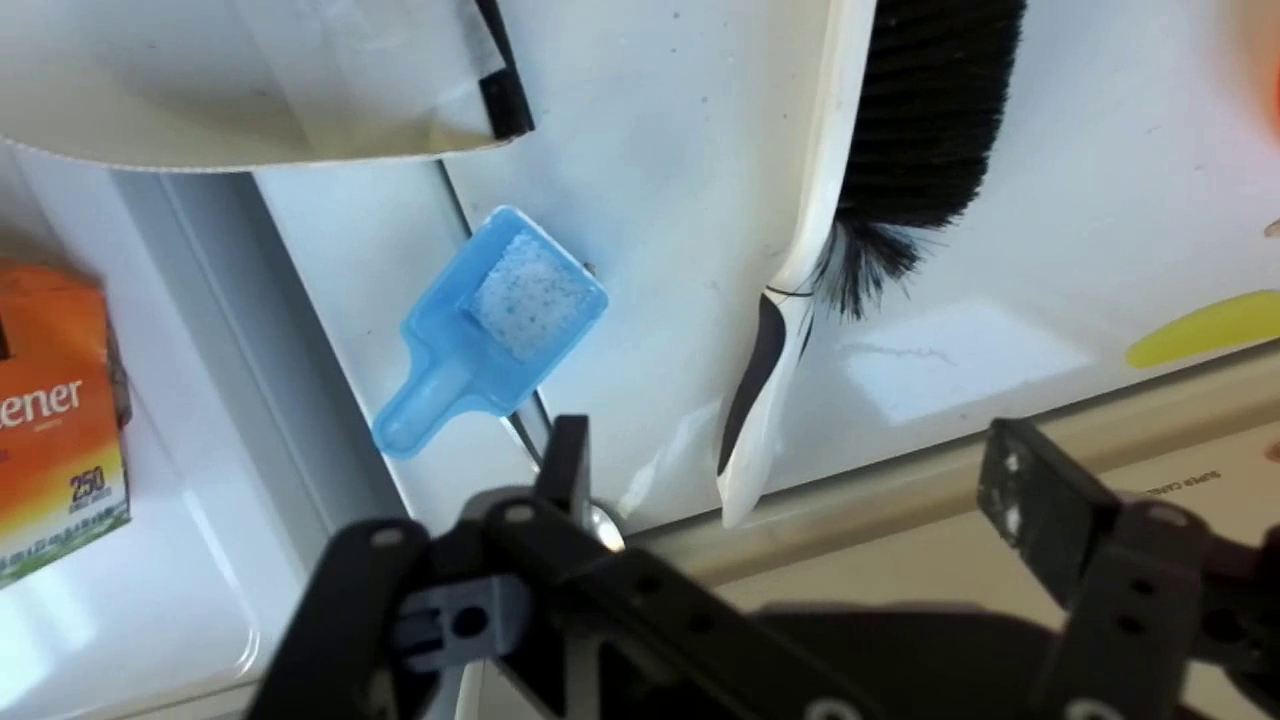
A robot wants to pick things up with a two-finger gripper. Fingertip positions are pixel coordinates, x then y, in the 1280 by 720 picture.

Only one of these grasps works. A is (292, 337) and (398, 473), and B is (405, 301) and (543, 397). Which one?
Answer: B

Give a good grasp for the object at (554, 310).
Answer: [[410, 278], [551, 397]]

